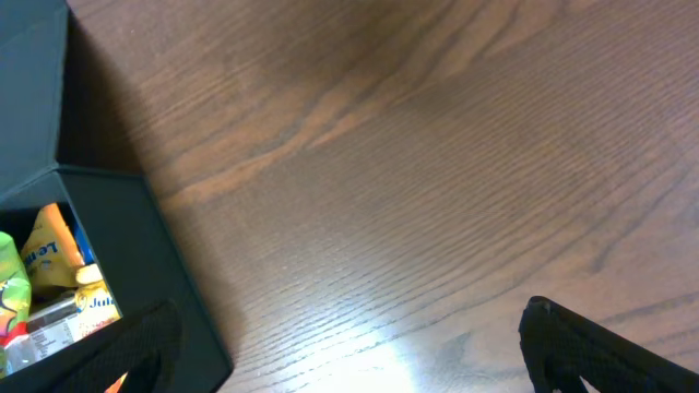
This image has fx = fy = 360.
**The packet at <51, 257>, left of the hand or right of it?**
Left

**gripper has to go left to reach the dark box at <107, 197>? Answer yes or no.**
Yes

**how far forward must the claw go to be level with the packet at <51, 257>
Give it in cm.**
14.0cm

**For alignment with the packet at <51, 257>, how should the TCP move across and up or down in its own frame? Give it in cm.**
Left by 21.5cm; down by 7.6cm

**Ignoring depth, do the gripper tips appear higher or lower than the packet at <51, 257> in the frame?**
Lower

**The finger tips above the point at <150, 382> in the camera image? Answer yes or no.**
Yes

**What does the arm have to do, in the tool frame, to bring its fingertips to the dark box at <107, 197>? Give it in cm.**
Left by 17.0cm; down by 3.4cm; forward by 15.3cm

